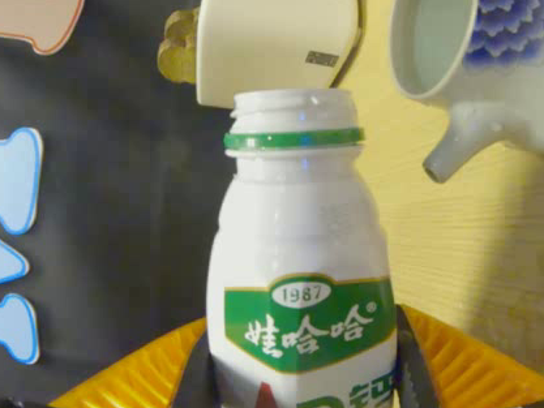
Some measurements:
**By what amount is the toaster seen at (277, 26) deeper than the bottle seen at (303, 300)?**
Looks like 22.9 cm.

**Relative to the camera, is the spot at (446, 349) nearer than the spot at (180, 108)?**
Yes.

**Camera-to-spot at (487, 245) range?**
Around 21.2 cm.

**Distance of the spot at (64, 39) from camera < 87 cm?**
Yes.

